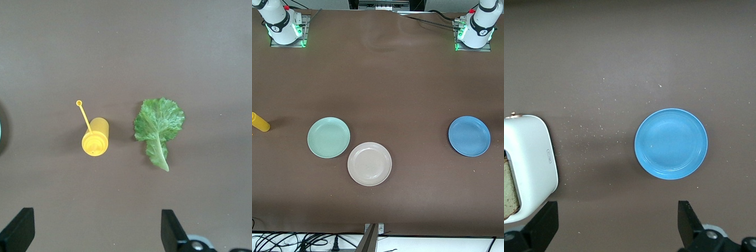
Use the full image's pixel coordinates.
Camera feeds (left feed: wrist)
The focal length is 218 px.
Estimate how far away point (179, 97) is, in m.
0.510
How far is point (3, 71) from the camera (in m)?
0.491
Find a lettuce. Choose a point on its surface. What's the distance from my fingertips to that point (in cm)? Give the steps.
Where the fingertips would meet: pixel (99, 213), depth ~ 16.4 cm
Lettuce: pixel (159, 128), depth ~ 50.4 cm
Forward = object depth - fingertip depth = 50.4 - 16.4 = 34.0 cm
Right of the fingertips ~ 11.6 cm
Down from the fingertips ~ -7.5 cm
Total distance = sqrt(forward**2 + right**2 + down**2) = sqrt(34.0**2 + 11.6**2 + (-7.5)**2) = 36.7 cm
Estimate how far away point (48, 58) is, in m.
0.484
